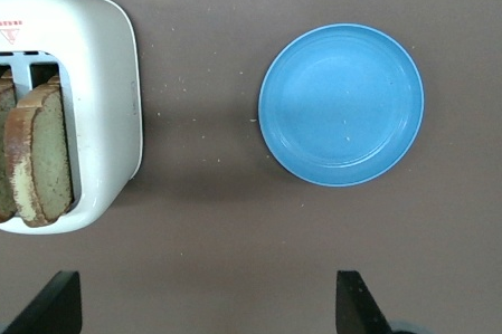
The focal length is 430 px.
Which side is the blue plate at (341,101) on compared to the white toaster at (38,34) in the image, right or left?
Answer:
right
Imagine the robot picked up the blue plate at (341,101) and placed it at the white toaster at (38,34). Would it have moved the object closer to the camera or farther from the camera?
Answer:
closer
Does the blue plate at (341,101) measure less than 5 inches in width?
Answer:
no
In the image, does the blue plate at (341,101) appear up or down from the white toaster at (38,34)?
Answer:
down
